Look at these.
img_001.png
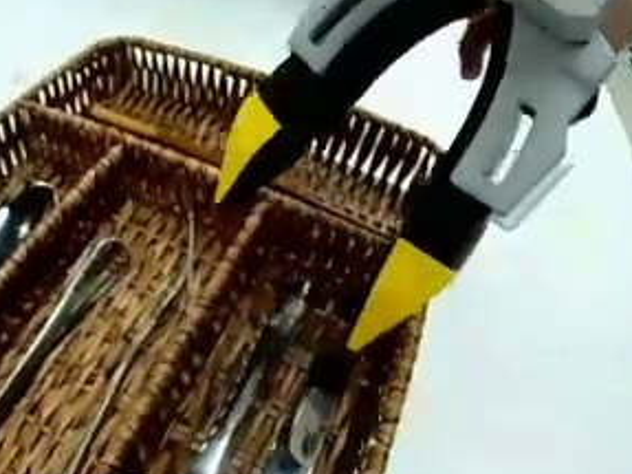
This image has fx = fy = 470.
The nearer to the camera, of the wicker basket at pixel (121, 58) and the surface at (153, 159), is the surface at (153, 159).
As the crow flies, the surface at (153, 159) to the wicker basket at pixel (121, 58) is 12.5 cm.
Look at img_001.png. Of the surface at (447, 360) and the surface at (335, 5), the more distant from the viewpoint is the surface at (447, 360).
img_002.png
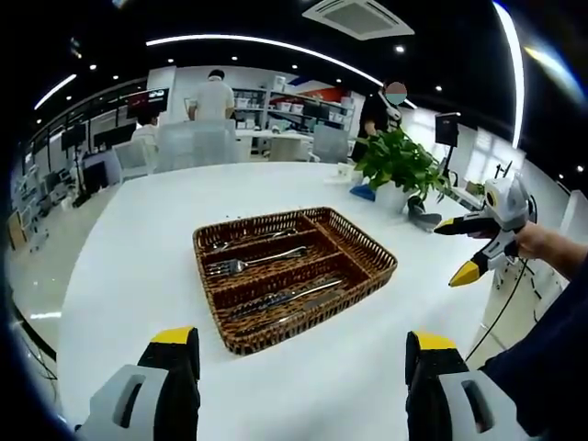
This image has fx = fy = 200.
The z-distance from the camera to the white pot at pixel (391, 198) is 70.3 cm.
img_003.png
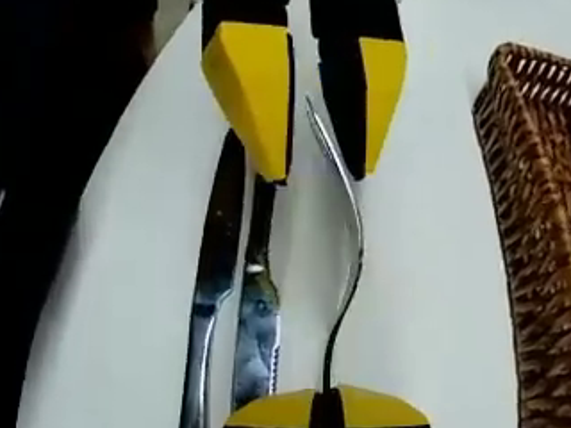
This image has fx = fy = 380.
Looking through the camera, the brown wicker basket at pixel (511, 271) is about 17.1 cm away.
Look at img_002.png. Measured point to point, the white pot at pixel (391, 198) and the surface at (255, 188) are 52.6 cm apart.
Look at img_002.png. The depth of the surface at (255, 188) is 68.6 cm.
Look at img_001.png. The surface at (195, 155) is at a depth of 29.1 cm.
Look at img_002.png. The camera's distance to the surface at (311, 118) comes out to 404.6 cm.
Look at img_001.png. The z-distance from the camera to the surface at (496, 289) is 28.6 cm.
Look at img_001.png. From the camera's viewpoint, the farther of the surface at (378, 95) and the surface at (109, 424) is the surface at (378, 95).
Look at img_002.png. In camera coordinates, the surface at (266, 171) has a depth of 89.3 cm.
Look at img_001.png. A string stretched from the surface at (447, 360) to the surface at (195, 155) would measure 19.9 cm.
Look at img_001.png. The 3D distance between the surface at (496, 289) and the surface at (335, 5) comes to 21.0 cm.
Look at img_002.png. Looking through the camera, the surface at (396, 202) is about 70.4 cm away.
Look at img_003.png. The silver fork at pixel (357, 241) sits 18.9 cm from the camera.
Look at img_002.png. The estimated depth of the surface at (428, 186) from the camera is 61.0 cm.
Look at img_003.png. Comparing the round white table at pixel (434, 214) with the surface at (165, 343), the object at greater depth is the round white table at pixel (434, 214).
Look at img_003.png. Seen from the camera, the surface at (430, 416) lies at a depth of 14.3 cm.
